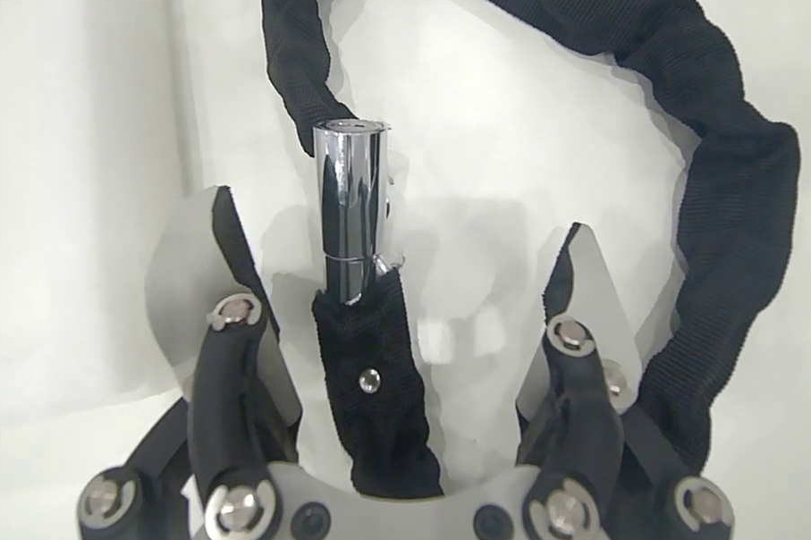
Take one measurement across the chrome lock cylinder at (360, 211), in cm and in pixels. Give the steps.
Real span ~ 1.8 cm
Opposite edges: (320, 211), (387, 211)
Apparent span = 387 - 320 = 67 px
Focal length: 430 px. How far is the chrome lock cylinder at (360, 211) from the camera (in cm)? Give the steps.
Depth = focal length * real span / apparent span = 430 * 1.8 / 67 = 11.6 cm
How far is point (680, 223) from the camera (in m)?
0.134
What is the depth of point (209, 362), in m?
0.083
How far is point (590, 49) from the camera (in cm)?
14.5
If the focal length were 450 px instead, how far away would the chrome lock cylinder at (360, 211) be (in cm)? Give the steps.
Depth = focal length * real span / apparent span = 450 * 1.8 / 67 = 12.1 cm
